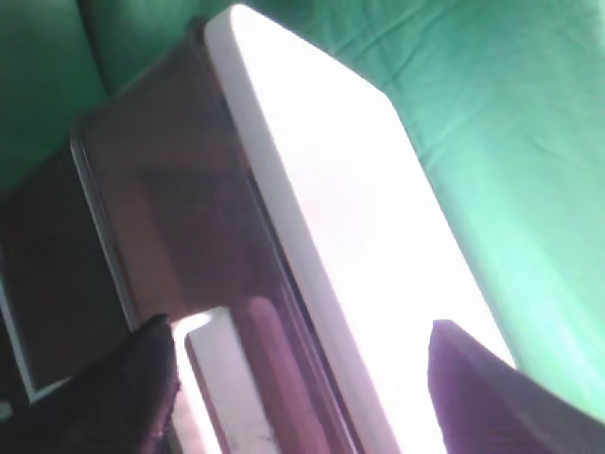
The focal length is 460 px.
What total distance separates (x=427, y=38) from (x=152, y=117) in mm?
255

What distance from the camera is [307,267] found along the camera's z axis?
0.159 metres

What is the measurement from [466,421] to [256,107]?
0.394ft

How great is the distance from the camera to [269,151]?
166 mm

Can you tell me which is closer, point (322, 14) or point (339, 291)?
point (339, 291)

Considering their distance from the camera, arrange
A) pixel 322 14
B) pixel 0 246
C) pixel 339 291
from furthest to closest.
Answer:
pixel 322 14
pixel 0 246
pixel 339 291

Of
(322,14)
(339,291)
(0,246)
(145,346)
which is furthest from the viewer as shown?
(322,14)

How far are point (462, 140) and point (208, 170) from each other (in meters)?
0.239

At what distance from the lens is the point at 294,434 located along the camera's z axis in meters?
0.161

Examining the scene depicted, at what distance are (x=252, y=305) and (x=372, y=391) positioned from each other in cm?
5.1

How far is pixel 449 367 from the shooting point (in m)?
0.106

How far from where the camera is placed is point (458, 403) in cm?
10.1

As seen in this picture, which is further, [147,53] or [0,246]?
[147,53]

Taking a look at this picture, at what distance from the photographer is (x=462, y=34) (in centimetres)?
36.0

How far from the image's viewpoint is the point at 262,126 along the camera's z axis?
0.168 metres

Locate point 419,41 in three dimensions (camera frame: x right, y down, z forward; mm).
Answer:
(92, -135, 373)

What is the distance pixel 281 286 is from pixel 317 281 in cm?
1.4

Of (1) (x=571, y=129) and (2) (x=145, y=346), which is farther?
(1) (x=571, y=129)

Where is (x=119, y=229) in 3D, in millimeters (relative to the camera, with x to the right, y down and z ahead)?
(-83, 9, 210)

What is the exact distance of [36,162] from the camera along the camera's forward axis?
44.8cm

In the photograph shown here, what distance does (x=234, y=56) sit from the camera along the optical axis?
175mm

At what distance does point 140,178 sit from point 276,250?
7.8cm

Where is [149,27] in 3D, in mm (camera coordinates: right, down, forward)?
(-180, -211, 543)
